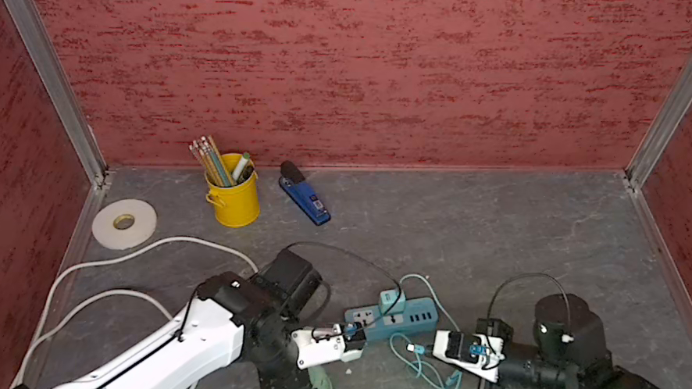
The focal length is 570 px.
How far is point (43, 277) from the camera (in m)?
1.06
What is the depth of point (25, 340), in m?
1.00
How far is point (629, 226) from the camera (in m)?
1.15
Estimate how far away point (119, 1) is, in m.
0.97
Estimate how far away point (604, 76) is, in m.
1.08
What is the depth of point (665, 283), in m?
1.07
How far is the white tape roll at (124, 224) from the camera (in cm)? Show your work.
Actual size ~ 13.4 cm
Endpoints: (91, 224), (157, 224)
Size in the image = 157 - 91 = 66 px
Depth = focal length * actual size / size in the image = 570 * 13.4 / 66 = 115.7 cm
